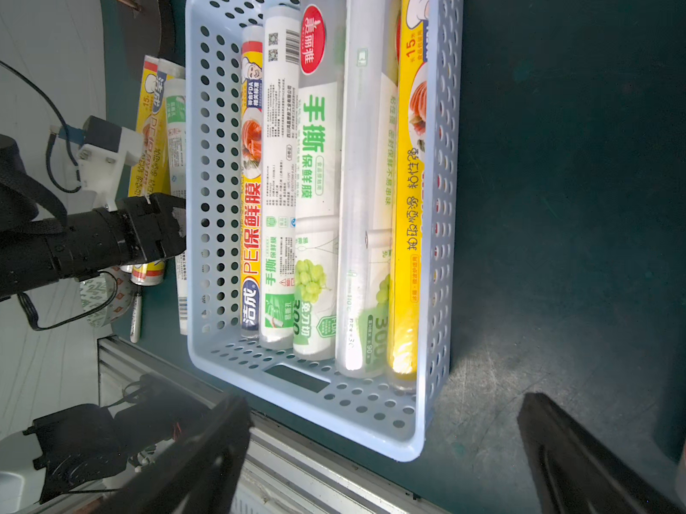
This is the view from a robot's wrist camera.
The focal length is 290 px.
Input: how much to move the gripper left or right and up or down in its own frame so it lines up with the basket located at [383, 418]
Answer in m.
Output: It's 0.004 m right and 0.094 m down.
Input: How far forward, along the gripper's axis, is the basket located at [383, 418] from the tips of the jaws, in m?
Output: 0.066 m ahead.
